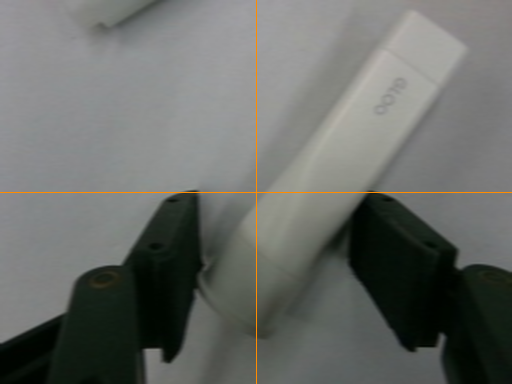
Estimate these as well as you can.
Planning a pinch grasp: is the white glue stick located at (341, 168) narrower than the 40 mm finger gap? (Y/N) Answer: Y.
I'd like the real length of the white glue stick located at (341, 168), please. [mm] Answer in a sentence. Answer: It measures roughly 83 mm.
